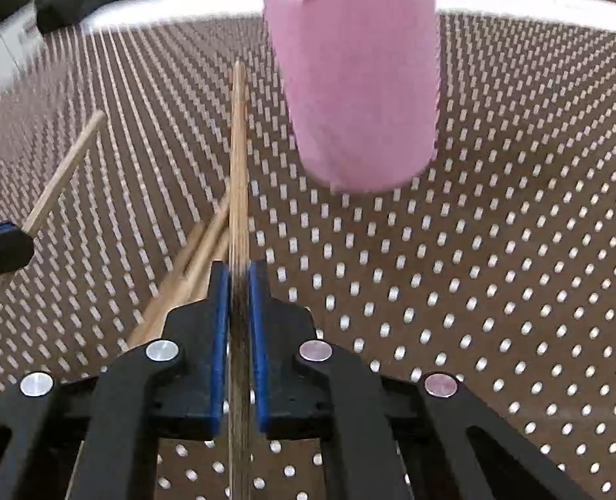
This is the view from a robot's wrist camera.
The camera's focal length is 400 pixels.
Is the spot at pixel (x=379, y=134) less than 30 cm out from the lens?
yep

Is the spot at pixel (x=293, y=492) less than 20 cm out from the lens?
yep

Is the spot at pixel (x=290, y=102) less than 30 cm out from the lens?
yep

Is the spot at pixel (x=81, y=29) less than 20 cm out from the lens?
nope

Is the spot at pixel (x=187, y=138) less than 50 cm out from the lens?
yep

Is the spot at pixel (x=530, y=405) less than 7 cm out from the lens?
nope

